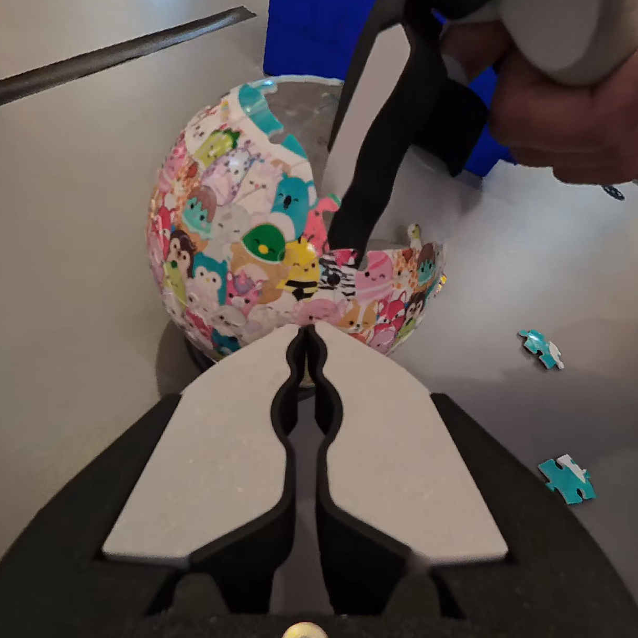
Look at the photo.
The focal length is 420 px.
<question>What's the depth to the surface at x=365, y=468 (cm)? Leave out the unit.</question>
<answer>7.5</answer>
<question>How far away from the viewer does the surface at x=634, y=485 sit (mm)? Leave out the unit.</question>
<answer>264</answer>
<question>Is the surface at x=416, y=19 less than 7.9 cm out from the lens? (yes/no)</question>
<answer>No.</answer>
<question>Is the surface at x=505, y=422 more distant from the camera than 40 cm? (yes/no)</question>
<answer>No.</answer>
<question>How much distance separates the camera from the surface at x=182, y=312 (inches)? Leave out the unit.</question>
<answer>6.3</answer>
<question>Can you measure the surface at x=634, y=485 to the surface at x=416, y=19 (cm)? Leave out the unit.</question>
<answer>29.0</answer>
